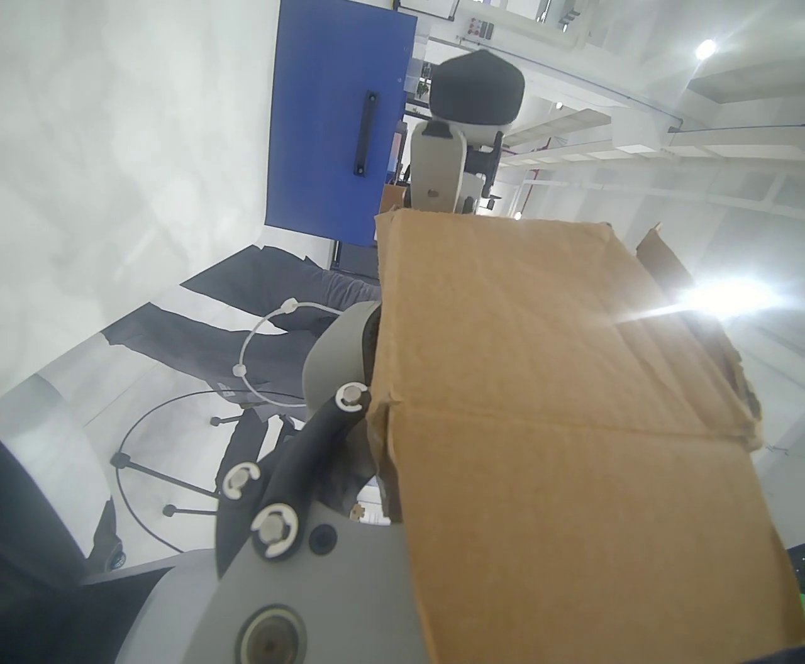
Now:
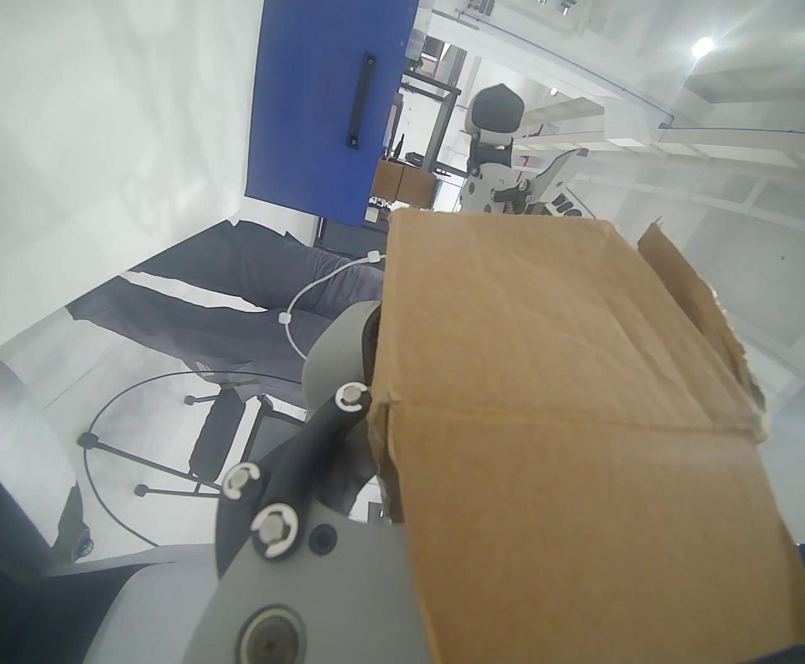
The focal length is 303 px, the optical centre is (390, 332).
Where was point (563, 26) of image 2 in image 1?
[564, 42]
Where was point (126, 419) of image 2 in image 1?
[156, 439]
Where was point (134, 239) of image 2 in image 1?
[170, 265]
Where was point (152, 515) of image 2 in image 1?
[179, 536]
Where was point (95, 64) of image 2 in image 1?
[135, 119]
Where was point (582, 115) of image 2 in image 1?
[589, 126]
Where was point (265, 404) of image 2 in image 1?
[286, 424]
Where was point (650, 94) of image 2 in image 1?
[657, 100]
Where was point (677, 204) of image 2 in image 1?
[694, 206]
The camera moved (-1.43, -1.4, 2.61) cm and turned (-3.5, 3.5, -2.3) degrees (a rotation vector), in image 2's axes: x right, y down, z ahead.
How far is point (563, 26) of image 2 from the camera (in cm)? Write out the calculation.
Match in image 1: (564, 42)
Lens distortion: too large to triangulate
Estimated depth ~ 386.9 cm
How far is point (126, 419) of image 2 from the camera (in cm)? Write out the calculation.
Match in image 1: (156, 439)
Lens distortion: too large to triangulate
Estimated depth ~ 126.4 cm
